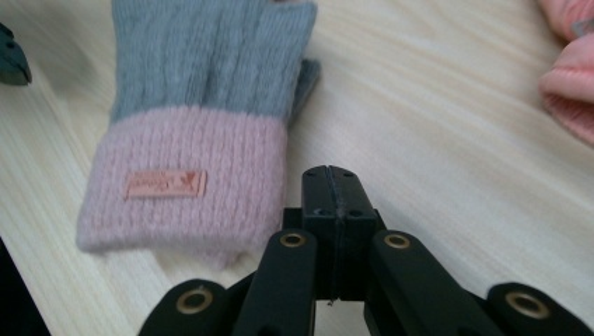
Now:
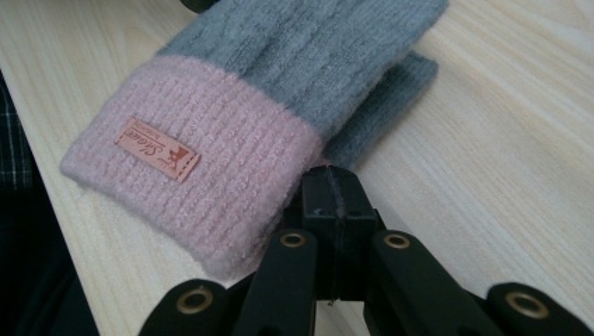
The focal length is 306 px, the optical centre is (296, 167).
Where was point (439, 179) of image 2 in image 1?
hidden
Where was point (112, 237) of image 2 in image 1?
[72, 276]
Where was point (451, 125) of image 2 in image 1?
[343, 127]
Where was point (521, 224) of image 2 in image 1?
[406, 193]
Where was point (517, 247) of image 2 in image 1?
[405, 212]
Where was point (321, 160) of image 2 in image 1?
hidden
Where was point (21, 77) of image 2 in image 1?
out of view
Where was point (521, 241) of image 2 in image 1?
[407, 207]
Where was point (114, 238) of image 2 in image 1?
[74, 277]
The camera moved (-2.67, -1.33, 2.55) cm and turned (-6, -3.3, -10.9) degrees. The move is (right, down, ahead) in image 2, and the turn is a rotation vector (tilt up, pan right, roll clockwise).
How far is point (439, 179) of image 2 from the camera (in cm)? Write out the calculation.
In image 1: hidden, so can't triangulate
Depth ≈ 11.9 cm
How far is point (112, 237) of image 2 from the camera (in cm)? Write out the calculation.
In image 1: (72, 276)
Lens distortion: small
With the camera's turn undone = (72, 276) rotated by (6, 3.3, 10.9) degrees = (90, 198)
Disparity in y = 198 - 237 = -39 px
Pixels from centre = 198 - 167 = 31 px
Depth = (focal length * move down - pixels from centre * move ahead) / disparity = (306 * (-1.33) - 31 * 2.55) / (-39) = (-406.98 - 79.05) / (-39) = -486.03 / (-39) = 12.5 cm
